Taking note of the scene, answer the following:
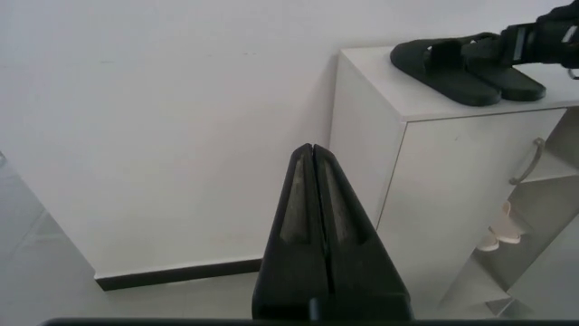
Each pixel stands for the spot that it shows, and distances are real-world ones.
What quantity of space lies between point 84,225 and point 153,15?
0.57 meters

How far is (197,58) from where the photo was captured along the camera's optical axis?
54.4cm

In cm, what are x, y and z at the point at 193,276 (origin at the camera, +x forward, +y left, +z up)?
(95.5, 31.5, -36.3)

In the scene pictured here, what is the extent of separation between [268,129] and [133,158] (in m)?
0.31

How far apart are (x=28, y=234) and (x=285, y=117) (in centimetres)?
110.9

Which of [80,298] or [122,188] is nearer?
[122,188]

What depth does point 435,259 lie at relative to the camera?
629 mm

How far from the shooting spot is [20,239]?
41.85 inches

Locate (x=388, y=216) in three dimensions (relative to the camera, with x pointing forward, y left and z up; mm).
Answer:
(503, -169, -88)

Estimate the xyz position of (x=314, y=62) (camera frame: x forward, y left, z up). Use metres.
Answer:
(0.588, -0.050, 0.205)

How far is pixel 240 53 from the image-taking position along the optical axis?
552mm

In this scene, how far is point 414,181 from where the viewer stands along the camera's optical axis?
0.46 meters

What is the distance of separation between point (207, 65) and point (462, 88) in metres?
0.43

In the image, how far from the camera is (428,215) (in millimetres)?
523

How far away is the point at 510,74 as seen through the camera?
1.465ft

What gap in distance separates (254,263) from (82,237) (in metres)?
0.49

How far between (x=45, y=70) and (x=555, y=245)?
1.13 metres

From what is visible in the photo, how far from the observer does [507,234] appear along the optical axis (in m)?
0.71

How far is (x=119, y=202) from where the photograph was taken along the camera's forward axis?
2.372ft

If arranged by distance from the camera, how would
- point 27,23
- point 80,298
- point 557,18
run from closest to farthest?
1. point 557,18
2. point 27,23
3. point 80,298

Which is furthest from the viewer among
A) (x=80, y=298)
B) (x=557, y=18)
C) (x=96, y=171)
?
(x=80, y=298)

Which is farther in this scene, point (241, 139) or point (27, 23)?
point (241, 139)

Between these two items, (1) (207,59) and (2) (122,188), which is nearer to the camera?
(1) (207,59)
